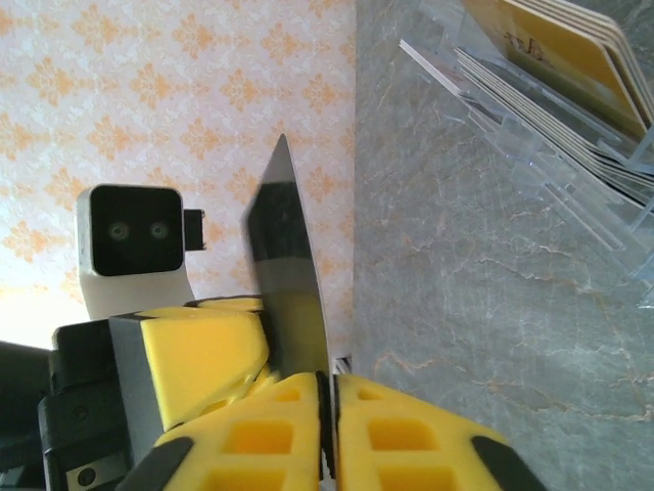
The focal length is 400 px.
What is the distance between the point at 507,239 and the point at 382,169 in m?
0.229

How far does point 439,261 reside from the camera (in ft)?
1.240

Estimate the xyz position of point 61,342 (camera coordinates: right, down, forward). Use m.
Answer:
(-0.104, 0.039, 0.153)

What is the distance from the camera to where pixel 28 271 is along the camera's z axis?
0.567m

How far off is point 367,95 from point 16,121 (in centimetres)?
46.7

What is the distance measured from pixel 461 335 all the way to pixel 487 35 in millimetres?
259

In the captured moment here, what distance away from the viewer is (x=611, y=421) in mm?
218

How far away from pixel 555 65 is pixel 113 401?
0.200m

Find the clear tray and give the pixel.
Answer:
(542, 165)

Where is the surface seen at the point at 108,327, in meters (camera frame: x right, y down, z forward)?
(-0.091, 0.035, 0.163)

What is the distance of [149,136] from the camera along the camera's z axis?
576 millimetres

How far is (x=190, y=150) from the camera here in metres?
0.595

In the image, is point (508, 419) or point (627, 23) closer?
point (627, 23)

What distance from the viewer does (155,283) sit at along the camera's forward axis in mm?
189

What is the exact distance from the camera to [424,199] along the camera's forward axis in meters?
0.398

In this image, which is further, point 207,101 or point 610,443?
point 207,101

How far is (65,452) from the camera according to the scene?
14.5 cm

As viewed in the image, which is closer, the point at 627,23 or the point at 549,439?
the point at 627,23
